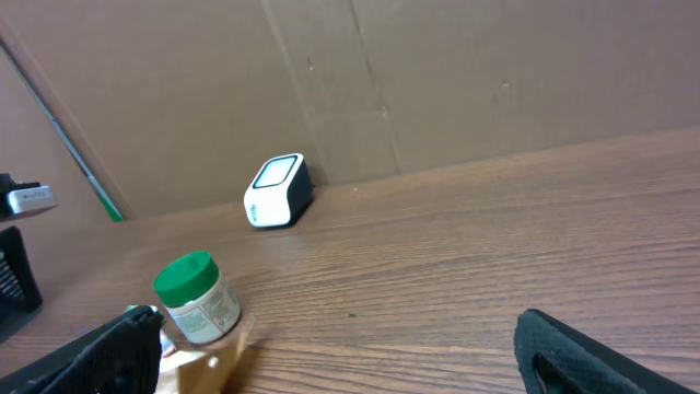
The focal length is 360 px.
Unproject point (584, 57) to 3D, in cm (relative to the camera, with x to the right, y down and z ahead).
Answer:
(32.6, -18.9, 48.1)

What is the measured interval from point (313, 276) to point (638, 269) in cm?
32.9

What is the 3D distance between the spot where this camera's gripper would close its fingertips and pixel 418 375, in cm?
22.3

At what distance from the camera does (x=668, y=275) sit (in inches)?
11.28

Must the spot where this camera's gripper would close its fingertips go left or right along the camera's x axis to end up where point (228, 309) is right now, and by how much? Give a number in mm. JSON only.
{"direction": "left", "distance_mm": 134}

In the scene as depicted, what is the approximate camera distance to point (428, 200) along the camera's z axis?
0.523m

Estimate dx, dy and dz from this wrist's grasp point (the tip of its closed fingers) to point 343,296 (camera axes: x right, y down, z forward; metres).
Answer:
(-0.003, 0.077, 0.300)

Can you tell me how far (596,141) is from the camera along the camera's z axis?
51.7 cm

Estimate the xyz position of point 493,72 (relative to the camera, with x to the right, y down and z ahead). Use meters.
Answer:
(0.218, -0.182, 0.524)

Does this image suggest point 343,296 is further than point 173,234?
No

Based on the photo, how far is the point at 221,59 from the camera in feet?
2.169

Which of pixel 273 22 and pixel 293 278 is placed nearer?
pixel 293 278

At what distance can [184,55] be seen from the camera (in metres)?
0.683

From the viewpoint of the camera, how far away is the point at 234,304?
1.348 ft

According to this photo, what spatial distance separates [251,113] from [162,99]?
0.221 m

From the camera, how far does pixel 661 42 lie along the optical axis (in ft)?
1.473

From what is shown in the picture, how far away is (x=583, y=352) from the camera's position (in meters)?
0.069

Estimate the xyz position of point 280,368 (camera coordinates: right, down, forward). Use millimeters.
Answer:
(-62, 163, 333)

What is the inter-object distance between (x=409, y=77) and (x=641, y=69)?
30.9 cm

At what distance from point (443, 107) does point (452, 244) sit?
255 mm

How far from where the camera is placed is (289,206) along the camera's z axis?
579mm

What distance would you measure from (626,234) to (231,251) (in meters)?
0.527

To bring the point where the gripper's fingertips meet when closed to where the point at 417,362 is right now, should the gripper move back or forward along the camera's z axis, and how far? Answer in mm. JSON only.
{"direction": "forward", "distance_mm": 196}

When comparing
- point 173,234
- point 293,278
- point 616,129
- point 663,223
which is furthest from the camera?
point 173,234

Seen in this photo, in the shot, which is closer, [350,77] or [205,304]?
[205,304]

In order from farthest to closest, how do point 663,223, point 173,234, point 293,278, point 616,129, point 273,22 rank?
point 173,234 → point 273,22 → point 616,129 → point 293,278 → point 663,223

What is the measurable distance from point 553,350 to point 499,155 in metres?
0.551
